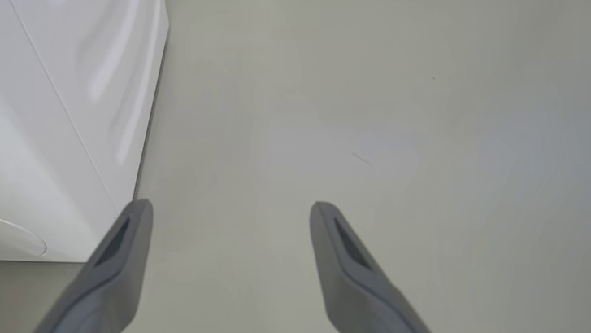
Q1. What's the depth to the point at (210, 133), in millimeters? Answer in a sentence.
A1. The distance between the lens and the point at (210, 133) is 501 millimeters.

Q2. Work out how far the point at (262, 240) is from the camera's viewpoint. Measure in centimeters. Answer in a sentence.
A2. The point at (262, 240) lies at roughly 42 centimeters from the camera.

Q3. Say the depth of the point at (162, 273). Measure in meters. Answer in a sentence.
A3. From the viewpoint of this photo, the point at (162, 273) is 0.39 meters away.

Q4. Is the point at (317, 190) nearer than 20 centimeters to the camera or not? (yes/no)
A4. no

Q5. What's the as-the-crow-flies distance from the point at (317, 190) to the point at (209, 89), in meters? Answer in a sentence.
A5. The 3D distance between the point at (317, 190) and the point at (209, 89) comes to 0.21 meters.

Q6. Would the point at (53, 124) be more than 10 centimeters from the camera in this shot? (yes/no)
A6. yes

